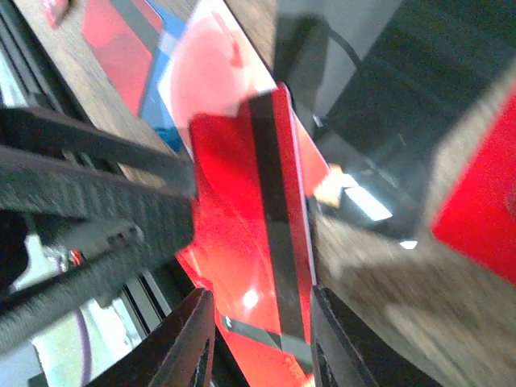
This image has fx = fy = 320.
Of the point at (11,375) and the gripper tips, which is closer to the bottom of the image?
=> The point at (11,375).
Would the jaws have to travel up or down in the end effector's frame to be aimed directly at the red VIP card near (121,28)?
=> Up.
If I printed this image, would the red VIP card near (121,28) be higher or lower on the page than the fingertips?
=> Higher.
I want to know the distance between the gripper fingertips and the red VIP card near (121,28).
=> Approximately 16.1 cm.
